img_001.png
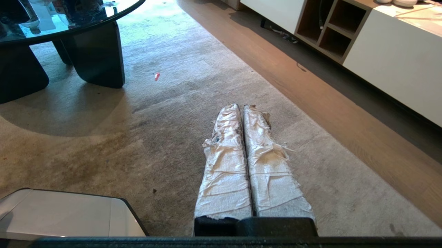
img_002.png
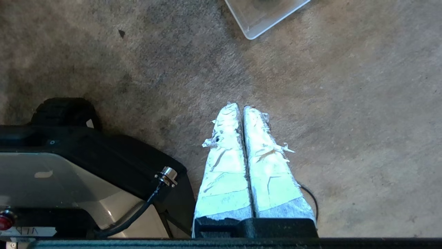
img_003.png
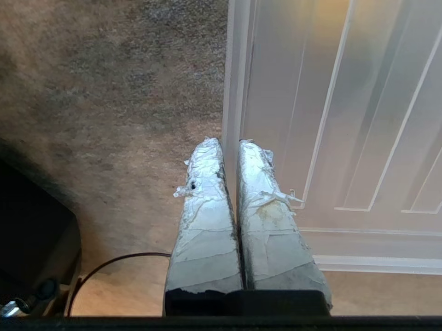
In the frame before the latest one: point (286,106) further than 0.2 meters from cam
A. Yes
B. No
A
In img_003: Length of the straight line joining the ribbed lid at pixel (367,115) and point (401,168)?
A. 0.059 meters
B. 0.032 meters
A
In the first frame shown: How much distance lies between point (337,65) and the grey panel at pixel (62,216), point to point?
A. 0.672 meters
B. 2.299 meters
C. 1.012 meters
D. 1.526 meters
D
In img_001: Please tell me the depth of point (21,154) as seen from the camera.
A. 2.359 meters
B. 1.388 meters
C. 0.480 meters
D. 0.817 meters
D
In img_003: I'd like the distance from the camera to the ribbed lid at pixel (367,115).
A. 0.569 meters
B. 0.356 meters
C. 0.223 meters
C
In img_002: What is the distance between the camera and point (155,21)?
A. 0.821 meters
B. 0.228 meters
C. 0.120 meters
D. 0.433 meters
D
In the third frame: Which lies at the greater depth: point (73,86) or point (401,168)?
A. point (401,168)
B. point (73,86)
B
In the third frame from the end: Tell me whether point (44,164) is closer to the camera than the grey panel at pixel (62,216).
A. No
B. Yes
A
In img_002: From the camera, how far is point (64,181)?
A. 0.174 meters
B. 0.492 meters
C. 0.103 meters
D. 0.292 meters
D
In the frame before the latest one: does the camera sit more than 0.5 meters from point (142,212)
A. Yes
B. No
B
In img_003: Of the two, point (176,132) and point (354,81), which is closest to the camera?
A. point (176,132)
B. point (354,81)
B
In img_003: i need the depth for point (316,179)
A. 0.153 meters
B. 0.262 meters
B
